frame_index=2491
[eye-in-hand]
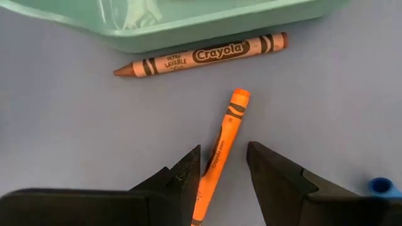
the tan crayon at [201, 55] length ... 9cm
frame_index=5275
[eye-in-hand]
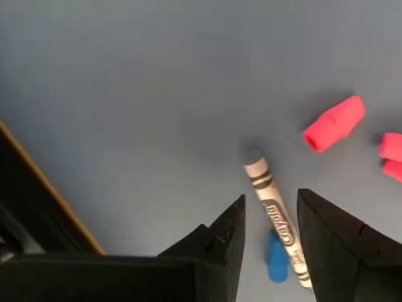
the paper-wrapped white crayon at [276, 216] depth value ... 12cm
